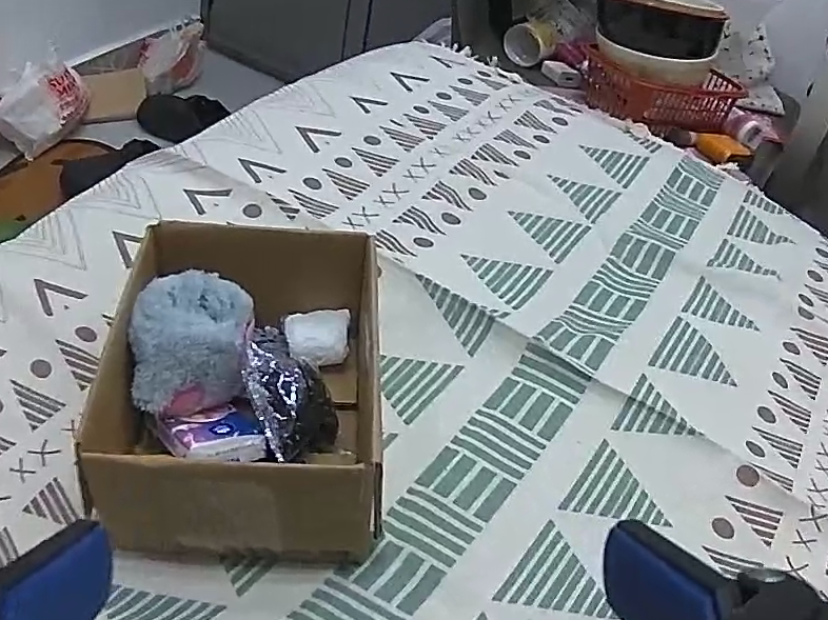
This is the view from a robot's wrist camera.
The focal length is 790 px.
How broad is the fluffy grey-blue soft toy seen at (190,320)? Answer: approximately 6.6 centimetres
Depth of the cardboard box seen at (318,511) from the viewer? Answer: approximately 39.3 centimetres
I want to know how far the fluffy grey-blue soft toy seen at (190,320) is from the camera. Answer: approximately 45.4 centimetres
